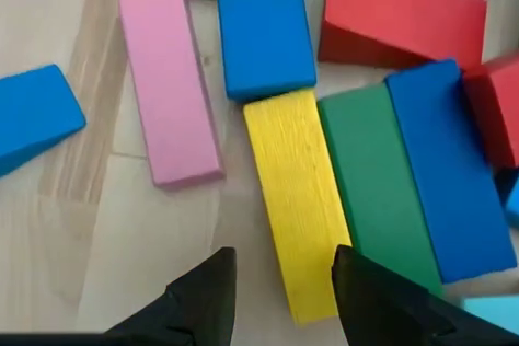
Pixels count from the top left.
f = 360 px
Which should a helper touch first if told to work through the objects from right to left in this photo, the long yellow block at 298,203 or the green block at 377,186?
The green block
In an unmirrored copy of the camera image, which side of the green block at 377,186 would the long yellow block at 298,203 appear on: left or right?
Left
